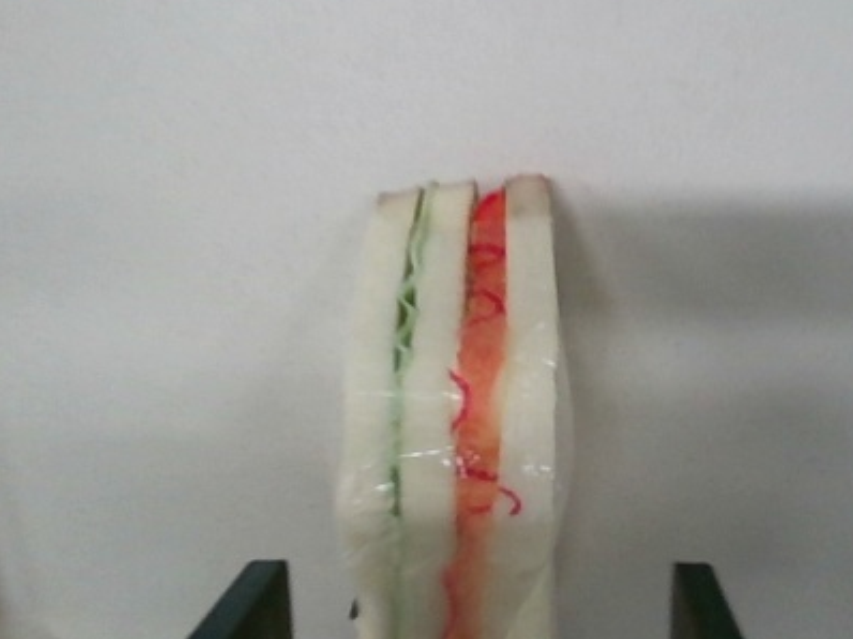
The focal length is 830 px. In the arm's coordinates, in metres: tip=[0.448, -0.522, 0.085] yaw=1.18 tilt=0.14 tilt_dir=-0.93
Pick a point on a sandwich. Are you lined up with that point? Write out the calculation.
Sandwich: at (453, 483)
Spot straight below the gripper: (491, 565)
Gap right in the picture ≈ -0.009 m
Gap up in the picture ≈ 0.015 m
Picture right, in the arm's axes = (cos(yaw), sin(yaw)) = (cos(1.18), sin(1.18)) = (0.381, 0.925)
Picture up, in the arm's axes = (-sin(yaw), cos(yaw)) = (-0.925, 0.381)
Move = gap right × picture right + gap up × picture up = -0.009 × (0.381, 0.925) + 0.015 × (-0.925, 0.381) = (-0.017, -0.003) m
Target = tip + move = (0.448, -0.522) + (-0.017, -0.003) = (0.431, -0.525) m
Length of the move = √((-0.017)² + (-0.003)²) = 0.017 m
Lined up (within 0.02 m)? 0.017 < 0.02, so yes
